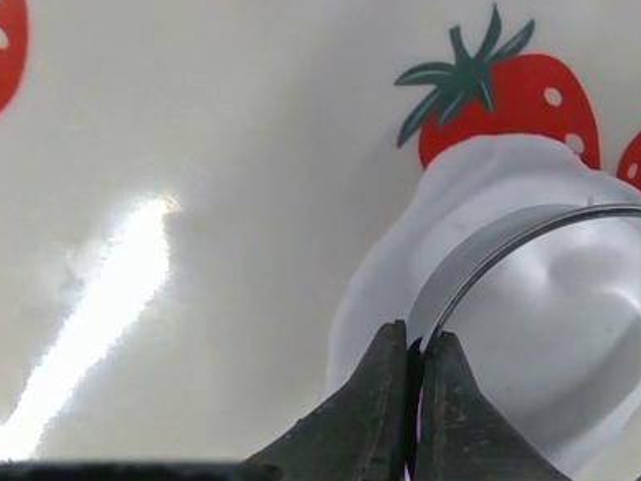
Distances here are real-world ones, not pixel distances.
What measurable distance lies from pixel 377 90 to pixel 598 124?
0.189ft

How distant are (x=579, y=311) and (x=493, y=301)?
21 millimetres

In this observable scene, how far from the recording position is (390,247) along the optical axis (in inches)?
6.86

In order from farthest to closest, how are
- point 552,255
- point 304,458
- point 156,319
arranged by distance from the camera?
point 156,319 > point 552,255 > point 304,458

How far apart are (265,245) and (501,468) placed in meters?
0.106

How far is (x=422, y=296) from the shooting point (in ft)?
0.516

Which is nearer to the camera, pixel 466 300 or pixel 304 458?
pixel 304 458

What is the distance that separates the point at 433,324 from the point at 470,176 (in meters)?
0.050

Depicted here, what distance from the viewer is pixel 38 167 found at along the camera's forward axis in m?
0.168

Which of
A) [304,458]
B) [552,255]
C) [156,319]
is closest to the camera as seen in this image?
[304,458]

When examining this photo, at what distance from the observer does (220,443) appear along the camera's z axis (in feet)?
0.588

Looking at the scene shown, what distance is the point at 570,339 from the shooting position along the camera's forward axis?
0.523 feet

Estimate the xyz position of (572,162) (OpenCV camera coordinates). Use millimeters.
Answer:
(63, -20, 172)

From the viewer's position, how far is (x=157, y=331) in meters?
0.175

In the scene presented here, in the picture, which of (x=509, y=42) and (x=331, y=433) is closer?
(x=331, y=433)

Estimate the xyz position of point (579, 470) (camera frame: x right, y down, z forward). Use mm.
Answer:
(63, 56, 164)

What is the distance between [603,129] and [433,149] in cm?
4.5

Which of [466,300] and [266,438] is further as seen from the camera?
[266,438]

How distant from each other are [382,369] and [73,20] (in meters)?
0.104

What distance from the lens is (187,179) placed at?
6.71 inches

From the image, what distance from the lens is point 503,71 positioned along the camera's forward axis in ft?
0.561

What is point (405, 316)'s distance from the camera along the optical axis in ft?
0.534

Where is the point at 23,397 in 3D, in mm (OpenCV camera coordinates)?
(-66, 36, 176)
